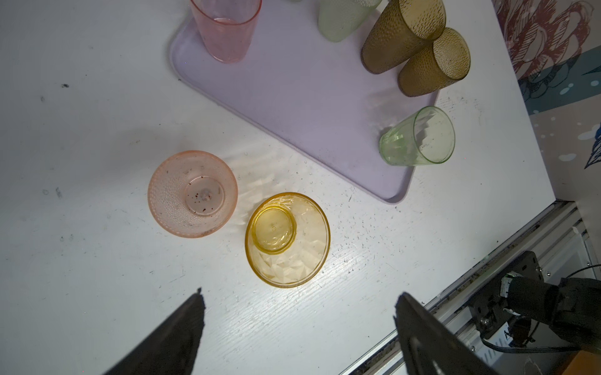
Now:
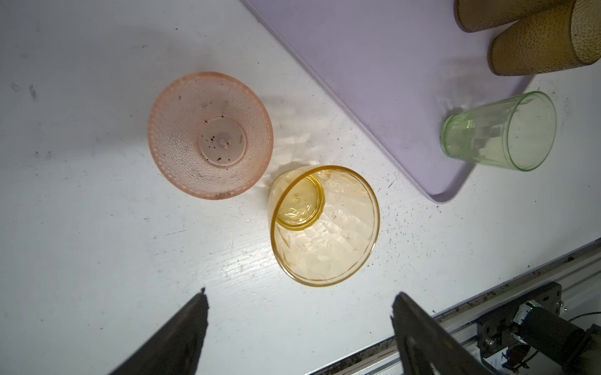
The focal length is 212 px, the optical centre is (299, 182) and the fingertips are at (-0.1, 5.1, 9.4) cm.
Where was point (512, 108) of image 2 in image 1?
[412, 122]
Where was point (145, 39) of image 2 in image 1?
[137, 136]
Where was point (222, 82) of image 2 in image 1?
[195, 155]
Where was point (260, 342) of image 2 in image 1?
[266, 368]
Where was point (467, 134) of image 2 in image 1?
[397, 145]
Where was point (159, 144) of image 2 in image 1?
[156, 206]
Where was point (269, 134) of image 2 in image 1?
[234, 181]
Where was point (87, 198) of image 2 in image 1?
[102, 265]
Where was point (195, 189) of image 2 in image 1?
[186, 233]
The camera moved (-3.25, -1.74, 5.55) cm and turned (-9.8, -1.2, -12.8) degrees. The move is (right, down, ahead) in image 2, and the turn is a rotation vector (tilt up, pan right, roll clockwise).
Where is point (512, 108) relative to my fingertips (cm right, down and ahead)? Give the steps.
In image 1: (412, 122)
Lens distortion: small
Without the rotation = (412, 122) rotated by (9.8, 1.2, 12.8) degrees = (440, 110)
Parallax in x = 440 - 512 = -72 px
Pixels from centre = 440 - 299 = 141 px
Depth = (focal length * move right - pixels from centre * move ahead) / parallax = (212 * (-3.25) - 141 * 5.55) / (-72) = (-689 - 782.55) / (-72) = -1471.55 / (-72) = 20.4 cm
Right of the camera ~ 20.6 cm
Down from the camera ~ -6.7 cm
Offset = (right, down, depth) - fingertips = (20.6, -6.7, 20.4) - (-0.1, 5.1, 9.4) = (20.7, -11.8, 11.0) cm
Is that point where the fingertips would close? no
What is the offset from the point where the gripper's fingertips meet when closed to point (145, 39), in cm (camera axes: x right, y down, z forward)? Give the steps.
In image 1: (137, 136)
Lens distortion: small, but non-square pixels can throw off triangulation
Estimated depth ~ 17.8 cm
Right of the camera ~ -13.0 cm
Down from the camera ~ -11.3 cm
Offset = (right, down, depth) - fingertips = (-13.0, -11.3, 17.8) - (-0.1, 5.1, 9.4) = (-12.9, -16.4, 8.4) cm
Is that point where the fingertips would close? no
